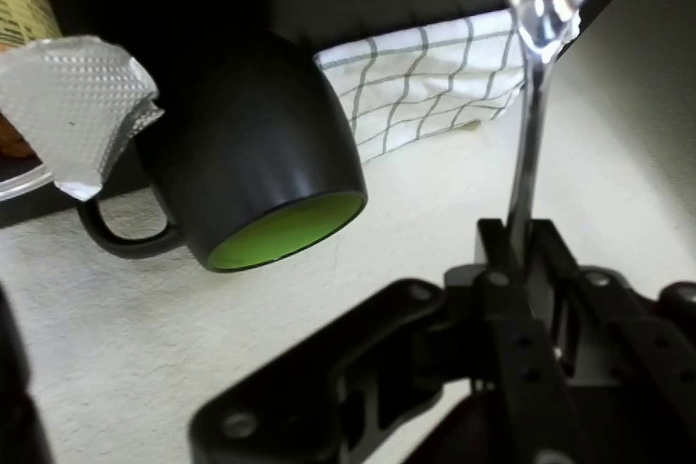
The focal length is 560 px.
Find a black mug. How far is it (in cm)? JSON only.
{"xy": [248, 151], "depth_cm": 24.2}
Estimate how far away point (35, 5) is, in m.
0.190
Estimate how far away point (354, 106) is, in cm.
40.3
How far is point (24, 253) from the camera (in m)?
0.358
